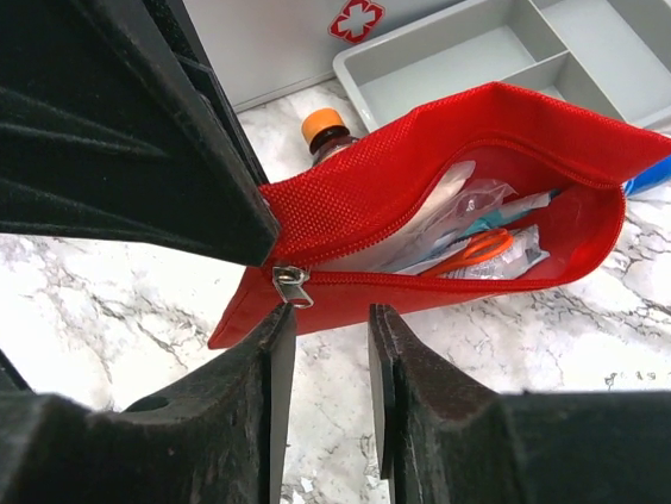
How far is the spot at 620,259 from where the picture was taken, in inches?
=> 11.5 inches
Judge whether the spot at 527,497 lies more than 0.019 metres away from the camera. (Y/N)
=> Y
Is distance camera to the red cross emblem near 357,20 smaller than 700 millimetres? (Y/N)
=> Y
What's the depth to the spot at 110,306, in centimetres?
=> 32.1 centimetres
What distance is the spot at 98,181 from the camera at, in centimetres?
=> 9.8 centimetres
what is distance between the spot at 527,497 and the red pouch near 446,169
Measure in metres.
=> 0.138 metres
